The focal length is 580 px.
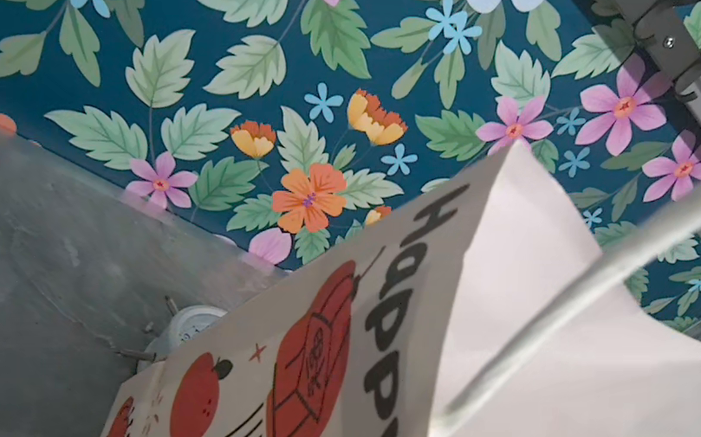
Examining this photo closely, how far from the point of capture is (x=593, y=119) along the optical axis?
0.583 meters

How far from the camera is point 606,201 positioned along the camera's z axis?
65.0 cm

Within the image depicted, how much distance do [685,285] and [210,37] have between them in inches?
25.75

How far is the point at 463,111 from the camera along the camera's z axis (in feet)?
1.842

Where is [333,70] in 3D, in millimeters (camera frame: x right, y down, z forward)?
(-13, -114, 525)

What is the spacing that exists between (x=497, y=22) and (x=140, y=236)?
0.347 metres

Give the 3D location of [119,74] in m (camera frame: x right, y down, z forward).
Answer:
(-0.183, -0.103, 0.505)

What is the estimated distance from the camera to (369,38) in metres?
0.513

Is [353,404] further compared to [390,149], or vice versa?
[390,149]

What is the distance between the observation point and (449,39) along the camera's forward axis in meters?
0.520

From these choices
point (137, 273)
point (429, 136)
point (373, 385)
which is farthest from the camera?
point (429, 136)

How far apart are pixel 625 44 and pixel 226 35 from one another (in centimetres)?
34.9

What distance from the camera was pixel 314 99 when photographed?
53.8 centimetres

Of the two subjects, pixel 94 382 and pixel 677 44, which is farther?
pixel 677 44

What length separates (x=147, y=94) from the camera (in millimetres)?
516

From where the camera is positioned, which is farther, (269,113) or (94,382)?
(269,113)

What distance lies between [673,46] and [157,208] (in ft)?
1.545

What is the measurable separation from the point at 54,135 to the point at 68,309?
169 mm

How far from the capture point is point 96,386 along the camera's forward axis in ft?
1.283

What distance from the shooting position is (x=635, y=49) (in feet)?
1.776

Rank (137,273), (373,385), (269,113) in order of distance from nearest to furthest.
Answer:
(373,385)
(137,273)
(269,113)

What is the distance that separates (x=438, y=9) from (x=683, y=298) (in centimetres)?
53.6

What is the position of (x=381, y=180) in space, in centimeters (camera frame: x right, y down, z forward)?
(3.2, -3.2, 59.6)
